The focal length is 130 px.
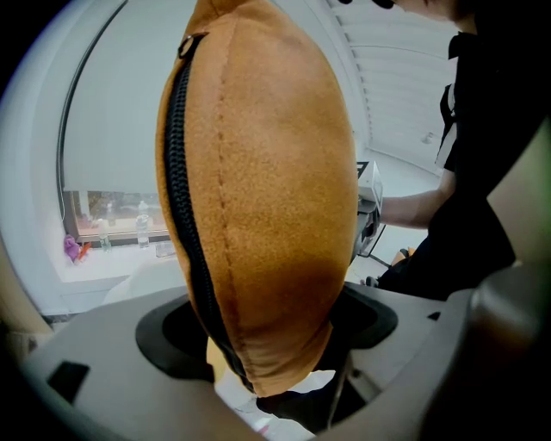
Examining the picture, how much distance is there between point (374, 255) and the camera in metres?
3.18

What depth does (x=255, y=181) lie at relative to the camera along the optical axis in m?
0.05

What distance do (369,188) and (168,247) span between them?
1.08 metres

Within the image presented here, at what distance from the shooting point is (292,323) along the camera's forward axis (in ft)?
0.21

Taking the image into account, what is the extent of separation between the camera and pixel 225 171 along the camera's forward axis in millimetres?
44

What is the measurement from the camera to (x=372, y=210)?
173 millimetres

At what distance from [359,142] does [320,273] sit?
3.60 m

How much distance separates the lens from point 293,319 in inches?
2.54

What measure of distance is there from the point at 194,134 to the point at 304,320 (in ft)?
0.36

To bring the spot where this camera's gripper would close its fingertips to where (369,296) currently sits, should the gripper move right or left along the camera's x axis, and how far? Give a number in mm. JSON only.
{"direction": "right", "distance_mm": 44}

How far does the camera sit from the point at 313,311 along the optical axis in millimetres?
66

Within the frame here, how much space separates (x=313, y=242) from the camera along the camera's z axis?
0.184 ft

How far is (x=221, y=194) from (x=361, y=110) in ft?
9.85

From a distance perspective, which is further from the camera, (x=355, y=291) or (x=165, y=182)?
(x=355, y=291)

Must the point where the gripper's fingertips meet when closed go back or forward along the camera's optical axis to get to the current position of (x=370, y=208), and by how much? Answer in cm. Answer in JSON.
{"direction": "forward", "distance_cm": 6.5}

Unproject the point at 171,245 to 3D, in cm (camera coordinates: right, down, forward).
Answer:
(-73.9, 18.6, 77.1)

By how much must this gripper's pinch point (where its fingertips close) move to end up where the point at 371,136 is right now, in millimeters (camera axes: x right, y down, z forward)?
(2481, -2223, 2463)

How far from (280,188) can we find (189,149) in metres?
0.04

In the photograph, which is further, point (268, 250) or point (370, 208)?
point (370, 208)

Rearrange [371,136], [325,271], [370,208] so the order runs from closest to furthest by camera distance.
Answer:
[325,271] → [370,208] → [371,136]

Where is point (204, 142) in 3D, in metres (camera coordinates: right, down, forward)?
(-0.026, -0.029, 0.041)

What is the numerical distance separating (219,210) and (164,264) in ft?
2.61

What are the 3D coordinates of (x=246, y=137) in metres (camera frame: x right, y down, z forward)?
(-0.011, -0.031, 0.044)

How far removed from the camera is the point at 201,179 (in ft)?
0.14

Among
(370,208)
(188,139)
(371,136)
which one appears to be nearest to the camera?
(188,139)

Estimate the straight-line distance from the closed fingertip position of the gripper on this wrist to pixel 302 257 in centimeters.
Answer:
6.5

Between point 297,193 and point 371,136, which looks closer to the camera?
point 297,193
